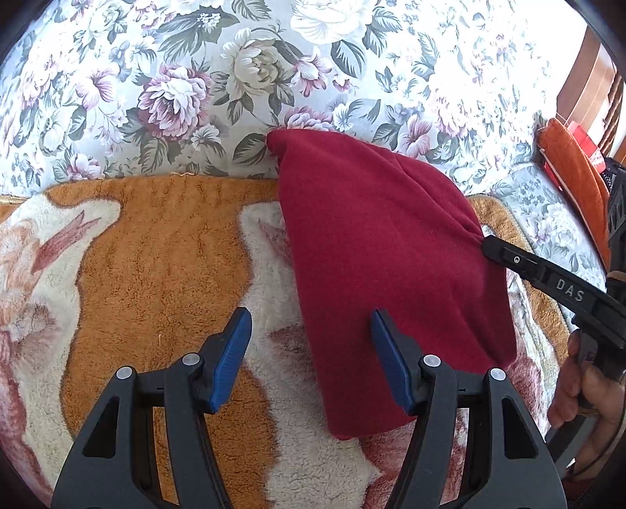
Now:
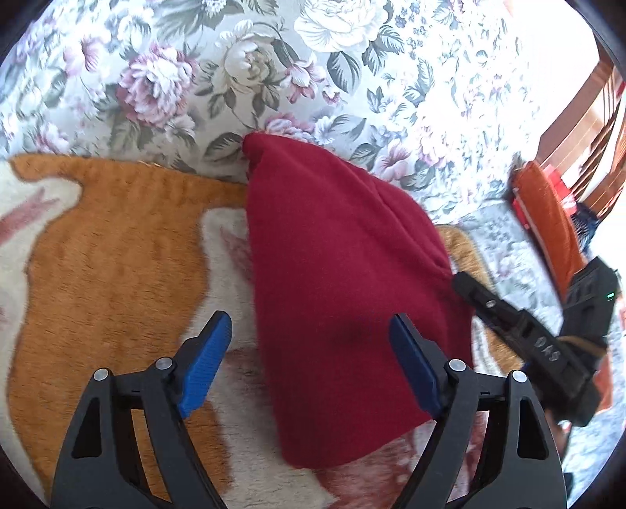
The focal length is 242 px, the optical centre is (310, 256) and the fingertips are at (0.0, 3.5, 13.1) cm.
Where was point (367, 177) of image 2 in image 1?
[390, 155]
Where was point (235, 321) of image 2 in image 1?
[281, 303]
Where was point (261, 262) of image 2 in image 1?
[297, 248]
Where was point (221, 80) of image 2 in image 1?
[234, 87]
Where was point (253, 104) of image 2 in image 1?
[269, 104]
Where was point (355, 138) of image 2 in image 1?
[373, 120]
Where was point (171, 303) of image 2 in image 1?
[218, 293]
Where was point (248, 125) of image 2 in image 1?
[269, 124]
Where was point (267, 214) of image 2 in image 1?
[297, 203]
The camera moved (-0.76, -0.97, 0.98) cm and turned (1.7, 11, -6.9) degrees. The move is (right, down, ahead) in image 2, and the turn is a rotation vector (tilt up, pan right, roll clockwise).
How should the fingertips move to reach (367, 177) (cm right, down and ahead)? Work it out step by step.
Match in image 1: (390, 155)
Lens distortion: too large to triangulate
Depth: about 21.1 cm
Right of the camera: about 5.3 cm
Down from the camera: about -7.3 cm
Offset = (right, down, depth) - fingertips = (5.3, -7.3, 21.1) - (0.0, 3.5, 13.1) = (5.3, -10.8, 8.0) cm
Between the fingers? no
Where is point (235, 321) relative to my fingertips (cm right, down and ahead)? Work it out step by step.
Match in image 1: (281, 303)
Lens distortion: too large to triangulate
Depth: about 15.6 cm
Right of the camera: about -5.1 cm
Down from the camera: about 4.4 cm
Offset = (right, down, depth) - fingertips = (-5.1, 4.4, 15.6) - (0.0, 3.5, 13.1) = (-5.1, 0.9, 2.5) cm
Between the fingers? no
